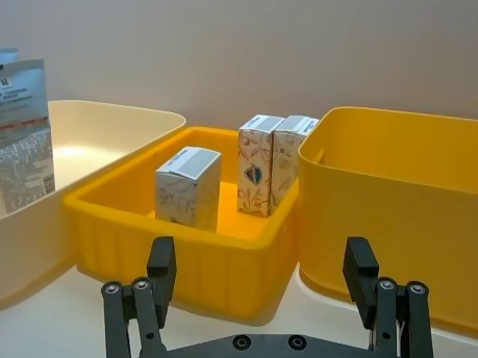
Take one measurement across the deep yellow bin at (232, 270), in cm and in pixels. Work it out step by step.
Physical size ≈ 18.6 cm
Edge pixels: (91, 182), (294, 242)
Size in the image = √((294 - 91)² + (242 - 182)²) = 212 px
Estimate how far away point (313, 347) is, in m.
0.121
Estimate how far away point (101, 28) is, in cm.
57.1
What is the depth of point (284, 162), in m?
0.427
